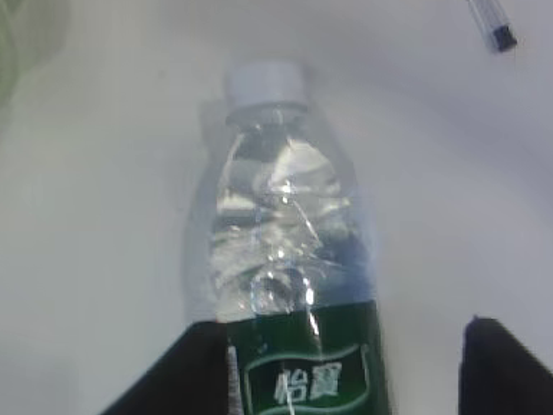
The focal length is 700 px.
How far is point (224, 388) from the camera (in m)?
0.114
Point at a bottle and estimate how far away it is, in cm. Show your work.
Pixel: (309, 409)
Endpoints: (218, 318), (372, 300)
Size in the image = sqrt((372 - 218)^2 + (318 - 300)^2) = 155 px
Physical size: about 5.5 cm
Depth = focal length * physical size / size in the image = 700 * 5.5 / 155 = 24.8 cm
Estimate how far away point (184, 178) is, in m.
0.309
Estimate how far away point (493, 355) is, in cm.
10.2
